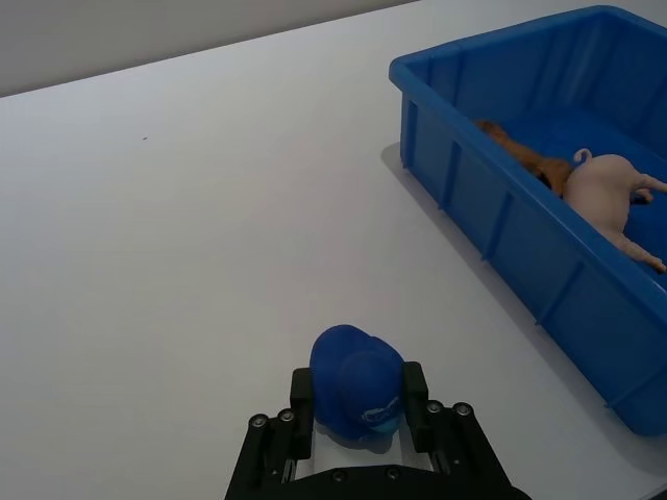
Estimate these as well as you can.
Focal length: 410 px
the depth at the blue cap at <356, 384> in cm? Reply in plain English.

14.8 centimeters.

How wide is the blue cap at <356, 384> where the fingers would close on it in cm? Reply in plain English.

The blue cap at <356, 384>: about 3.6 centimeters.

What depth would a depth sensor at the camera report for the box at <490, 223> in cm? Reply in plain English.

Around 21.6 centimeters.

